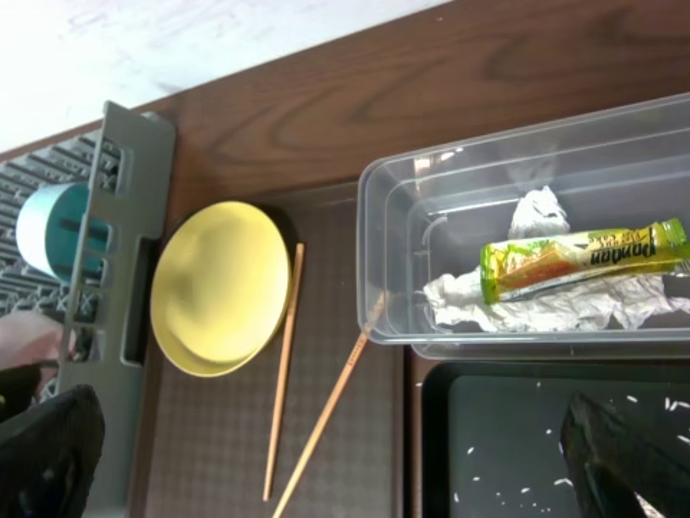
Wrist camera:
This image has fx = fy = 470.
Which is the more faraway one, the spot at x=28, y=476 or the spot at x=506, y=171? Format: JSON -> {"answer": "spot at x=506, y=171"}
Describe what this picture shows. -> A wooden surface holds a grey rack, a yellow bowl and two thin wooden sticks on a dark tray, a clear plastic container with a wrapper and crumpled white paper in it, and a black tray with small white bits, with dark gripper fingers at the lower edges.
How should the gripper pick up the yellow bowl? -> Pinch it by the rim
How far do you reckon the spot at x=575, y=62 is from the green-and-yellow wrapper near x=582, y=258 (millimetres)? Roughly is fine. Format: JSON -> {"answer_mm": 181}
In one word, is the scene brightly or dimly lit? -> Brightly
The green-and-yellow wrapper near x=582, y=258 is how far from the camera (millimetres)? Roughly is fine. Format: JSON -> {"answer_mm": 327}
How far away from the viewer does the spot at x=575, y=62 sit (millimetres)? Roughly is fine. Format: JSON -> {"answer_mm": 396}
